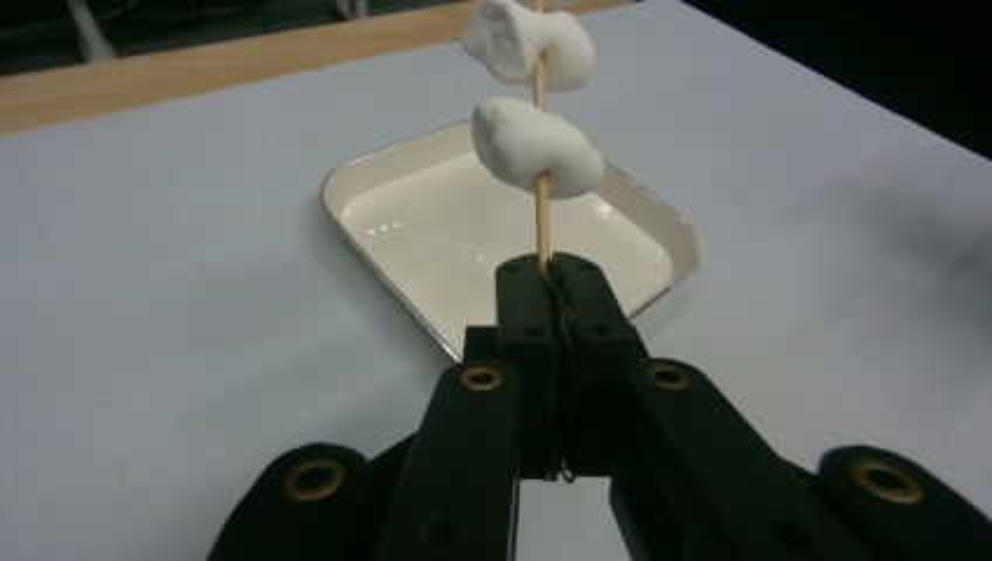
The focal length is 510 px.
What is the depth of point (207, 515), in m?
0.164
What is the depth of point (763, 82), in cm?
43.6
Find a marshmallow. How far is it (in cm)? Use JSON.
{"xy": [527, 143], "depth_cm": 8.8}
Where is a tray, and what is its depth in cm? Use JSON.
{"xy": [436, 223], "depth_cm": 26.4}
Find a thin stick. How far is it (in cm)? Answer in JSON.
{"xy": [546, 188], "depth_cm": 9.5}
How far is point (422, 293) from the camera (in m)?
0.233
